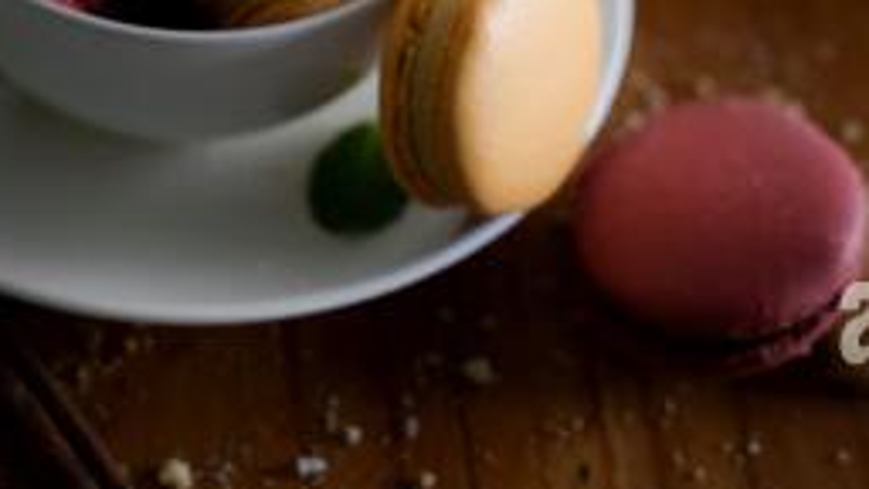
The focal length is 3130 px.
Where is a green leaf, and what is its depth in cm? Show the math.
Pixel: (354, 185)
Endpoints: (354, 127), (358, 232)
Span in pixels = sqrt((358 - 354)^2 + (232 - 127)^2) = 105 px
True span: about 1.6 cm
Depth = focal length * true span / span in pixels = 3130 * 1.6 / 105 = 47.7 cm
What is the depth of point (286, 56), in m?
0.464
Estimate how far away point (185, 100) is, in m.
0.467
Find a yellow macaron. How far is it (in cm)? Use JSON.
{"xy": [490, 76], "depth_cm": 46.2}
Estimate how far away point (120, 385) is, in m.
0.478
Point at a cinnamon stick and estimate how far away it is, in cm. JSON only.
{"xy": [72, 456], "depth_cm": 46.5}
